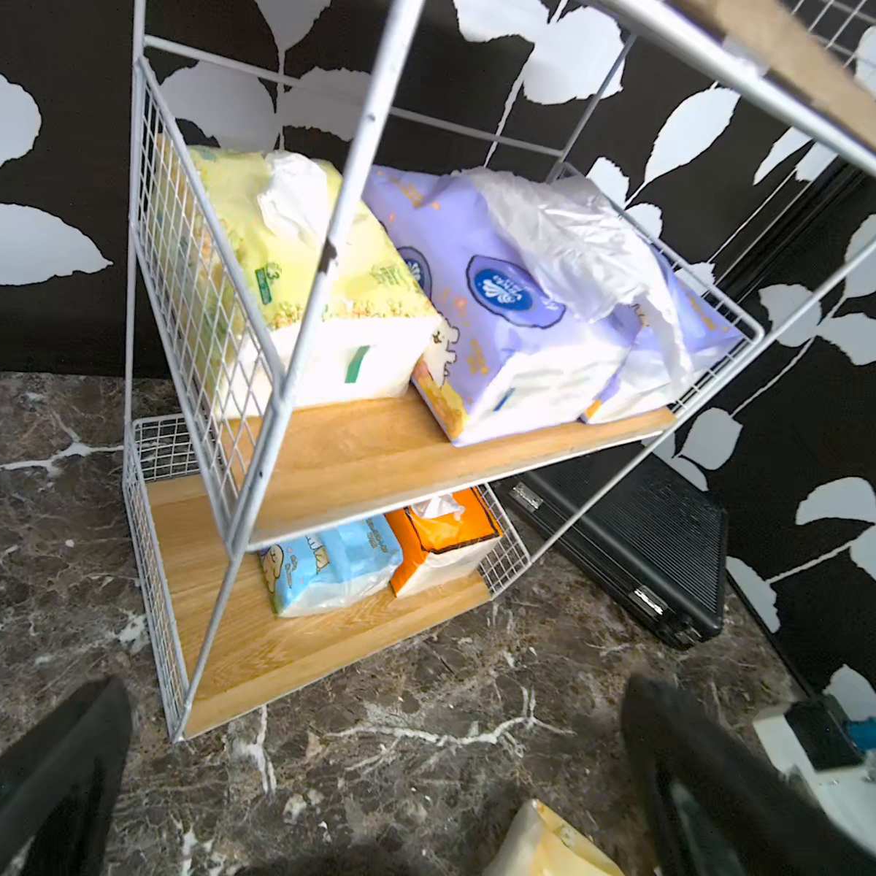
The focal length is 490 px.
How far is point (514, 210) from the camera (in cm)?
22.9
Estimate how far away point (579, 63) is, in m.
0.433
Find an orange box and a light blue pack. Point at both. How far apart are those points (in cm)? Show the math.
Orange box: at (443, 536), depth ~ 41.6 cm
Light blue pack: at (328, 564), depth ~ 38.0 cm
Offset across the image ~ 9.4 cm
Depth offset = 41.6 - 38.0 = 3.6 cm
Total distance = sqrt(offset across the image**2 + depth offset**2) = sqrt(9.4**2 + 3.6**2) = 10.1 cm
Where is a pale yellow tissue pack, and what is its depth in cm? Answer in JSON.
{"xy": [289, 250], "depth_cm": 18.4}
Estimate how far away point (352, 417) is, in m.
0.219
